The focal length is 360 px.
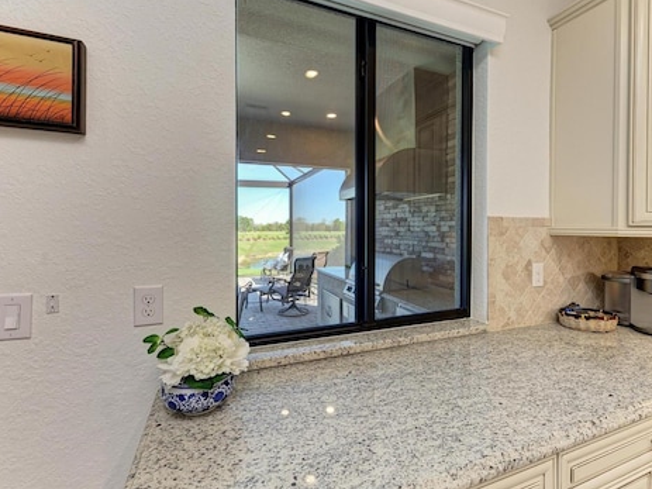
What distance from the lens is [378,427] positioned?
87cm

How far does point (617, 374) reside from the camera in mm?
1147

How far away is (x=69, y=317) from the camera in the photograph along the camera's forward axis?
1043mm

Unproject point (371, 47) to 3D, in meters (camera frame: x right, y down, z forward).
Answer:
(0.19, -0.82, 1.43)

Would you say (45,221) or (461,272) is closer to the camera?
(45,221)

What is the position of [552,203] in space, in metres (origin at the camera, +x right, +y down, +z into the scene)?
(1.14, -0.21, 1.75)

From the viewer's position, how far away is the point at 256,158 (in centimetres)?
134

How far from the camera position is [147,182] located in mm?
1098

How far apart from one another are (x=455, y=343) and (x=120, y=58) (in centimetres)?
157

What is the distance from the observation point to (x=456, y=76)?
167 cm

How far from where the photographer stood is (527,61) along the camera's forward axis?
5.47ft

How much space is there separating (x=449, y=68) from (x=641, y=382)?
146cm

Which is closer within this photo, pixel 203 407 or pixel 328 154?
pixel 203 407

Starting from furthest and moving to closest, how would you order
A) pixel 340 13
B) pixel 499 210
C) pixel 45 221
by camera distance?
1. pixel 499 210
2. pixel 340 13
3. pixel 45 221

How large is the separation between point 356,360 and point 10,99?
129cm

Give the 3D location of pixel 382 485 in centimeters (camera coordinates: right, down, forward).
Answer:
(10, 44, 67)

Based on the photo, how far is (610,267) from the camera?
1.95 m

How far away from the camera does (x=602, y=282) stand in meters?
1.92

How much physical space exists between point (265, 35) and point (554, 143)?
1466 millimetres

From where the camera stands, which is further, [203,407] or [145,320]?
[145,320]

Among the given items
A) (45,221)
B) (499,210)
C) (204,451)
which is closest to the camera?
(204,451)

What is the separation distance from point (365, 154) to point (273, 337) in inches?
31.9

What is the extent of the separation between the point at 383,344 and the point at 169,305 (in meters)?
0.79
